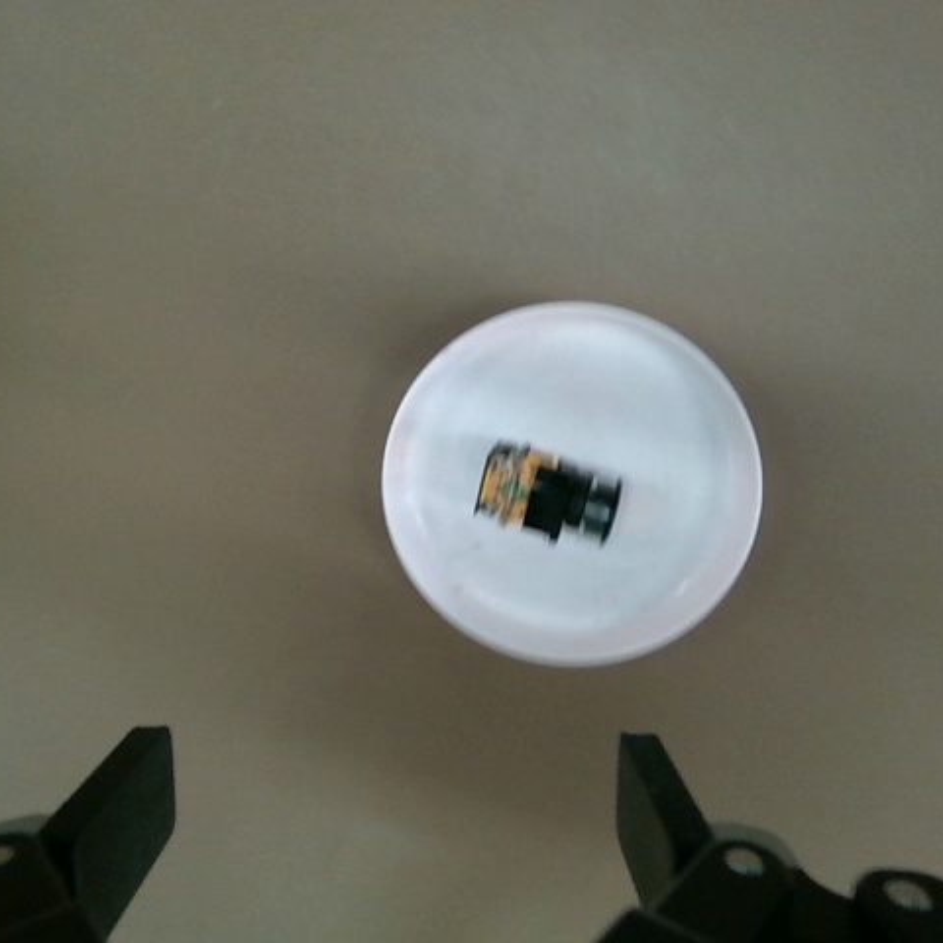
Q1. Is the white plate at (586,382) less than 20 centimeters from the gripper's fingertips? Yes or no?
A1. No

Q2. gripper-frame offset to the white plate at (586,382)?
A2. 7.7 centimeters right; 8.0 centimeters up; 21.4 centimeters forward

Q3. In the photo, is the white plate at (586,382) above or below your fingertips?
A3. Above

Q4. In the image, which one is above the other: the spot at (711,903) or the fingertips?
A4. The fingertips

